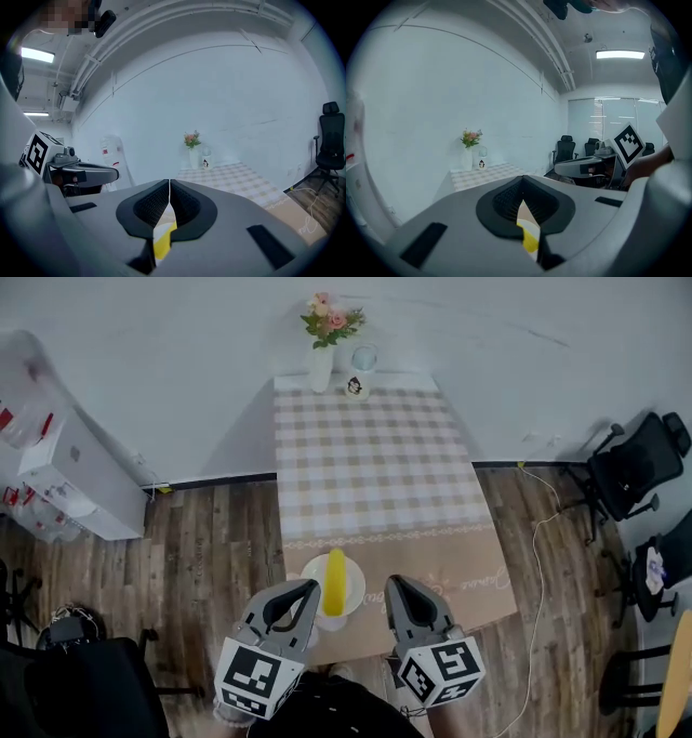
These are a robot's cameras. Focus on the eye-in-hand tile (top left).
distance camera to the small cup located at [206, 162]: 67.3 centimetres
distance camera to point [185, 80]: 79.5 centimetres
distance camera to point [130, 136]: 107.1 centimetres
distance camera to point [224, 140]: 70.8 centimetres
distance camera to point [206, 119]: 76.0 centimetres
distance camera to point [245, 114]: 61.7 centimetres
